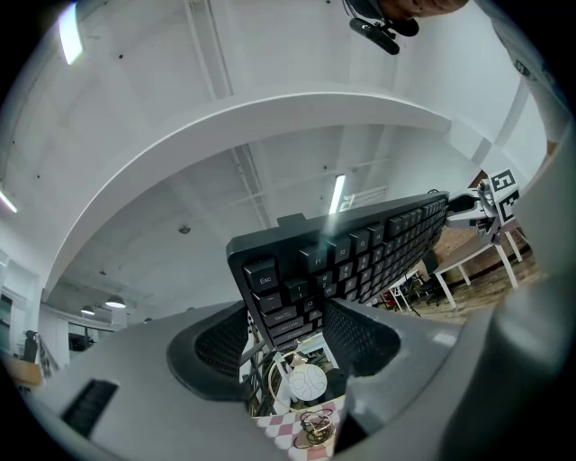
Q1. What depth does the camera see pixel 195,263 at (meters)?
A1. 3.870 m.

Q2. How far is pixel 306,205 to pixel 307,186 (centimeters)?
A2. 63.5 cm.

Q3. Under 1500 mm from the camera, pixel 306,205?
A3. No.

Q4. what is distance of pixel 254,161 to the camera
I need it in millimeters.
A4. 2158 mm.

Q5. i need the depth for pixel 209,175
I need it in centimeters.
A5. 210.0 cm.

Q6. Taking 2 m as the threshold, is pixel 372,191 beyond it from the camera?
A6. Yes.

